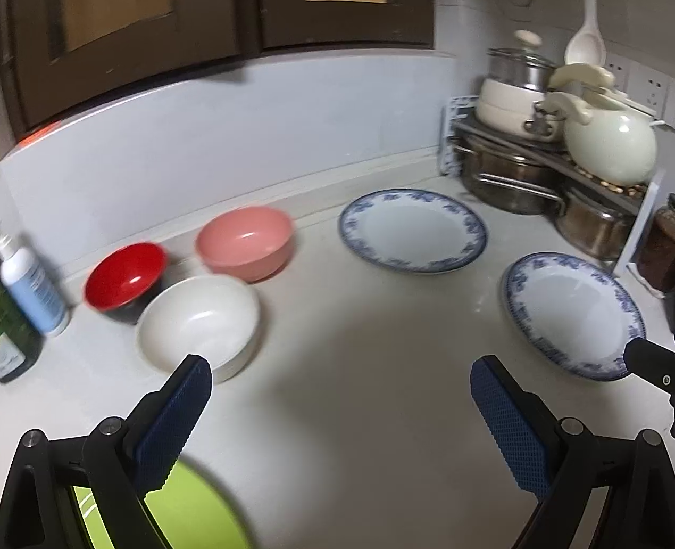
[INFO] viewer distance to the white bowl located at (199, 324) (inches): 13.1
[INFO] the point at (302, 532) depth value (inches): 7.4
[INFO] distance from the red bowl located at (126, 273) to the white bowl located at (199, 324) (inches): 5.5
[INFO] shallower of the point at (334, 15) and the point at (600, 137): point at (600, 137)
